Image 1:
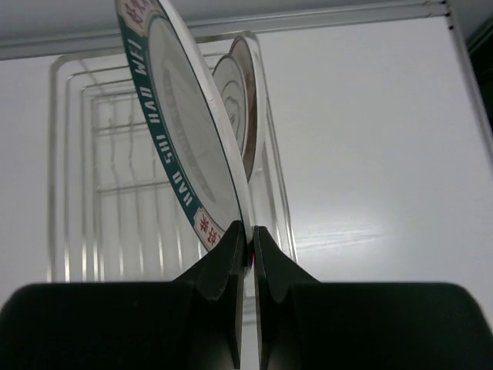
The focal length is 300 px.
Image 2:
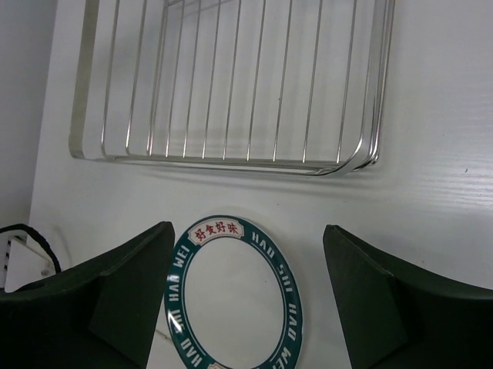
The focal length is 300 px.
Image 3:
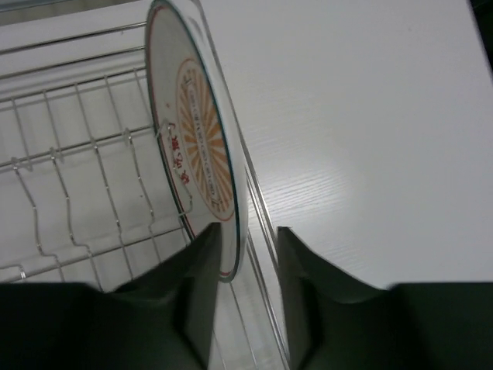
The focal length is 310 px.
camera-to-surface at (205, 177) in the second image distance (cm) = 35.3
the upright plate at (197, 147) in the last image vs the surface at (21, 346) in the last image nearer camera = surface at (21, 346) in the last image
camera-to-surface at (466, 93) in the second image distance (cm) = 20.9
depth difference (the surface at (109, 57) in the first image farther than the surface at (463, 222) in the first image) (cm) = 8.2
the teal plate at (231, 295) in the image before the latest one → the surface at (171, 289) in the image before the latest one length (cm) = 8.5
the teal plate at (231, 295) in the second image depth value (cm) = 31.1
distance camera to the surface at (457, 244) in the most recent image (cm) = 36.9
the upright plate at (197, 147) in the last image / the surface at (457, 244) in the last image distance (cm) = 34.1
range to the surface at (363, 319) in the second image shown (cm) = 9.9
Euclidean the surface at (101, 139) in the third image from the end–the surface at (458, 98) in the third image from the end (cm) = 63.6
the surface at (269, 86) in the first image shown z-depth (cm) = 54.7
